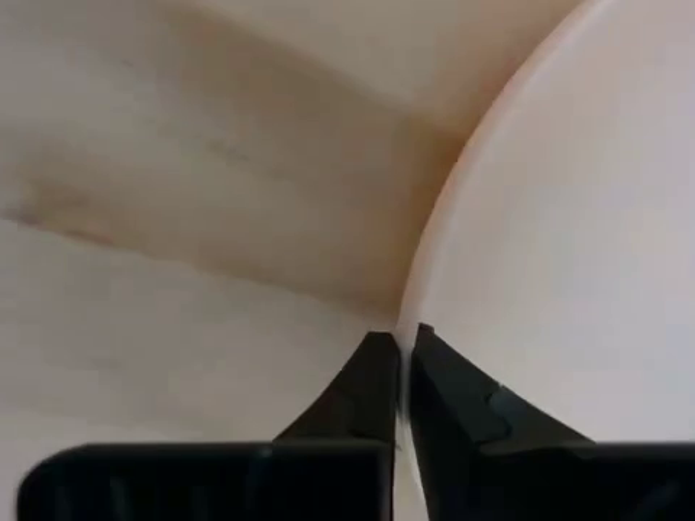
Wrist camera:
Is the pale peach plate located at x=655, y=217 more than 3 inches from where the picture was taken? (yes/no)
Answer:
yes
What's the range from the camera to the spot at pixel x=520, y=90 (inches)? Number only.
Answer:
3.9
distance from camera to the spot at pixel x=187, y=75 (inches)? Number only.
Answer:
3.5
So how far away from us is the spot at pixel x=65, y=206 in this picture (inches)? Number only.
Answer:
3.7
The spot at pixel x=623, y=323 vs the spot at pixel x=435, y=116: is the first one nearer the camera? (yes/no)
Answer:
no
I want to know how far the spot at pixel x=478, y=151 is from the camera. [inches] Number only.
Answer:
4.0
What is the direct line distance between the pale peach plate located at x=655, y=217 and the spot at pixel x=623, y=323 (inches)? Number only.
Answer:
1.2
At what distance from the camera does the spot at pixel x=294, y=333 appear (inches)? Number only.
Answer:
4.5
